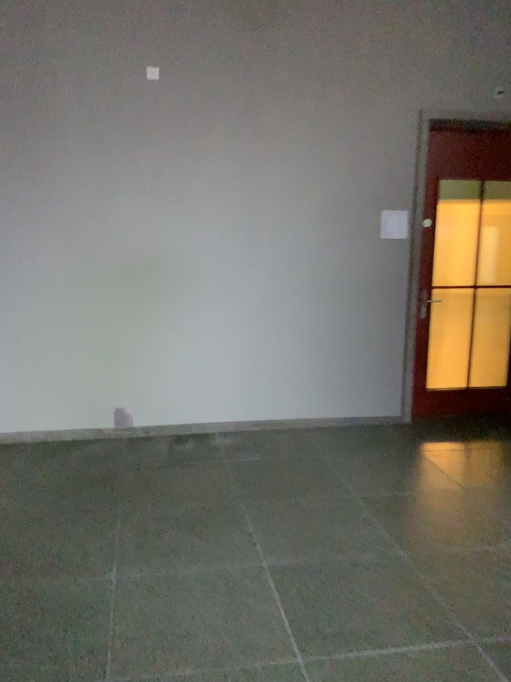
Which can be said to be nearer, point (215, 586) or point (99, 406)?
point (215, 586)

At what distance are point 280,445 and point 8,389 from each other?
2014 millimetres

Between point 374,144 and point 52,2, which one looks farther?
point 374,144

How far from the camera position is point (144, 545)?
3.10 meters

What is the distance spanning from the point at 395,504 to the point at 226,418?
169 centimetres

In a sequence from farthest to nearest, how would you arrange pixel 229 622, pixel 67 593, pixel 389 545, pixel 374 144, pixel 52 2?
1. pixel 374 144
2. pixel 52 2
3. pixel 389 545
4. pixel 67 593
5. pixel 229 622

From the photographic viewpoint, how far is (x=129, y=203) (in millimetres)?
4504

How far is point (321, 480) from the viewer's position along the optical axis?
393cm

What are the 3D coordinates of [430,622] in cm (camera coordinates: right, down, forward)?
(70, 112, 253)

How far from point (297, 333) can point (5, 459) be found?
2.28 metres

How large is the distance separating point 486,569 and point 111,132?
3578 millimetres

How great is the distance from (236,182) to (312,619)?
10.2ft

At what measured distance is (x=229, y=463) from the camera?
423cm

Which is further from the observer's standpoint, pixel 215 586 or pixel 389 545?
pixel 389 545

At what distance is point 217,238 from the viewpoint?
467 cm

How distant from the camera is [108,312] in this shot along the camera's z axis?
4.61 m

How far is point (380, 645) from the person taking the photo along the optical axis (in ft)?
7.82

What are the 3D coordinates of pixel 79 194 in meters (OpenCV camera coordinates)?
(-1.24, -1.03, 4.43)

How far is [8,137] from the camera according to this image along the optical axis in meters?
4.28

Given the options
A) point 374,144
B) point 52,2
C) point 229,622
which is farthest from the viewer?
point 374,144

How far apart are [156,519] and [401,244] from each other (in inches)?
111

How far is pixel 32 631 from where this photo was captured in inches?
95.6

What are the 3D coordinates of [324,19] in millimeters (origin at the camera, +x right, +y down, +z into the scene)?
(496, -2311, 4516)
